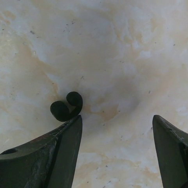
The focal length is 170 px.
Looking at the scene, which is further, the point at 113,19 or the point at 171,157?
the point at 113,19

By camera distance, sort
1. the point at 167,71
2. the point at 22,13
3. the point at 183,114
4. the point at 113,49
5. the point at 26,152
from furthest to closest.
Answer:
the point at 183,114 > the point at 167,71 > the point at 113,49 > the point at 22,13 > the point at 26,152

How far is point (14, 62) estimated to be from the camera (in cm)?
13.2

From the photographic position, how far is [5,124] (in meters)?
0.14

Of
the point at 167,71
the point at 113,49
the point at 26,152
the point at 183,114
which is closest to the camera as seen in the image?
the point at 26,152

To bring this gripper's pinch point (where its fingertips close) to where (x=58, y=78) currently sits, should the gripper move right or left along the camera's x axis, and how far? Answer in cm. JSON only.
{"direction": "left", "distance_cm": 4.9}

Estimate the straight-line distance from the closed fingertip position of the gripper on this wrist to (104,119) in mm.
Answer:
20

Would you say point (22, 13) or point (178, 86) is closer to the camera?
point (22, 13)

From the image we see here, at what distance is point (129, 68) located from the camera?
156mm

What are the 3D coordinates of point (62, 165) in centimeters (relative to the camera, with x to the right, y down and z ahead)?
(-1.8, 4.0, 9.9)

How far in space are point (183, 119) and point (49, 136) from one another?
0.17 metres

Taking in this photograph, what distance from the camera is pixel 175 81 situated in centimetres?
17.5

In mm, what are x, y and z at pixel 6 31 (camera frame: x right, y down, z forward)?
(-59, -43, 125)

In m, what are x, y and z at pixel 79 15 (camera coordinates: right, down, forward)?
(-0.011, -0.060, 0.134)

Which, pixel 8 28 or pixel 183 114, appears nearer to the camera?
pixel 8 28

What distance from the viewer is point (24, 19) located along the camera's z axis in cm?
12.6

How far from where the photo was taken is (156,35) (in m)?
0.15

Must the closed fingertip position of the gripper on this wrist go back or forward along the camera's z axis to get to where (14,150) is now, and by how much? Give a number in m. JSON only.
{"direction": "back", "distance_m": 0.066}

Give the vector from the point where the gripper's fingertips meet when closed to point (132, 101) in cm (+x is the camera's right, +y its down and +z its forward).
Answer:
(1.8, -1.4, 2.0)

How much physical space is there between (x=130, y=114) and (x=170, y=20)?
0.10 m

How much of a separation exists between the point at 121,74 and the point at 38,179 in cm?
11.0

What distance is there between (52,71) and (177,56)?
124 mm

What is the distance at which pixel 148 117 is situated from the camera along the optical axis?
178 mm

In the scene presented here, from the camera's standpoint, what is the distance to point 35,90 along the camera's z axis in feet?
0.46

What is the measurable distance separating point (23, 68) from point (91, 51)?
5.3 centimetres

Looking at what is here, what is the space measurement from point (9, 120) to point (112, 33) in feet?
0.35

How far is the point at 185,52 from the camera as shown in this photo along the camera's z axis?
6.62 inches
